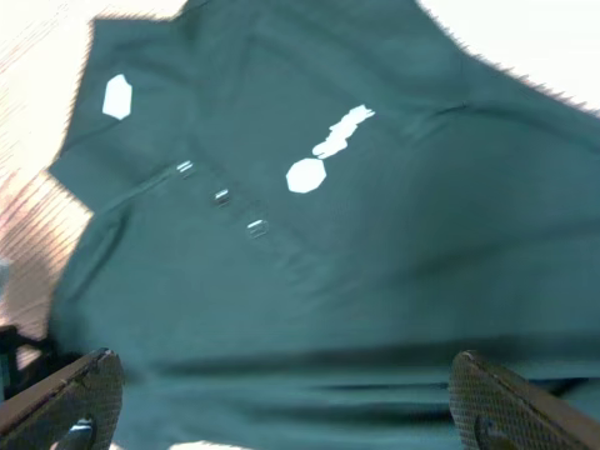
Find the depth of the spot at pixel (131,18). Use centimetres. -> 33.0 centimetres
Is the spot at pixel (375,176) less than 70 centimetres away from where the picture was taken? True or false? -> true
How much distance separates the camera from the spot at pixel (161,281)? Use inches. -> 14.2 inches
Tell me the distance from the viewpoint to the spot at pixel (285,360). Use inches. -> 13.4 inches
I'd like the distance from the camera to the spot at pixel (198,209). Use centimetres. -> 34.2 centimetres
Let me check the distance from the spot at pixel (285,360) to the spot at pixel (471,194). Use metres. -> 0.197 metres
